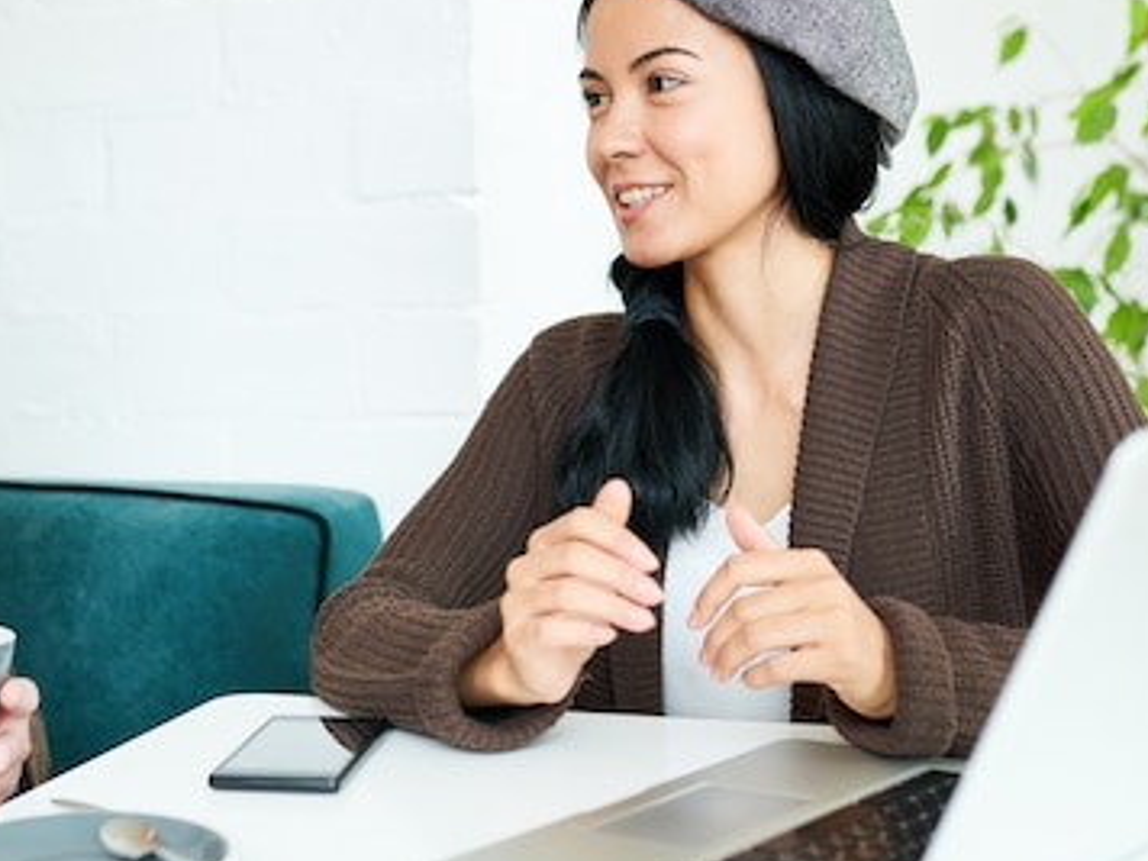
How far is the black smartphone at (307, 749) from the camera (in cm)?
117.6
